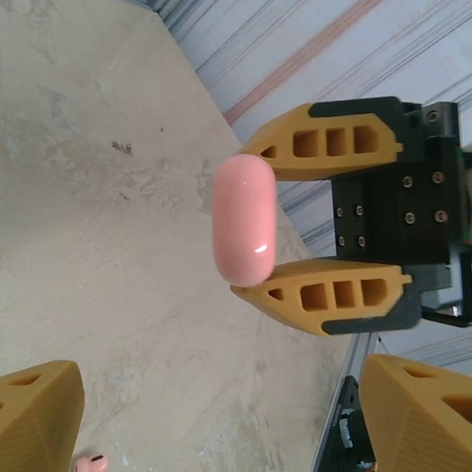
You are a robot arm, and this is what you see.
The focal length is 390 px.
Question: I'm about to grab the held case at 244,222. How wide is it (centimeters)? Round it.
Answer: 2cm

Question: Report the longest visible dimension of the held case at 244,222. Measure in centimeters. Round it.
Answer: 4cm

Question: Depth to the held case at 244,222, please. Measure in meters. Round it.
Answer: 0.12m

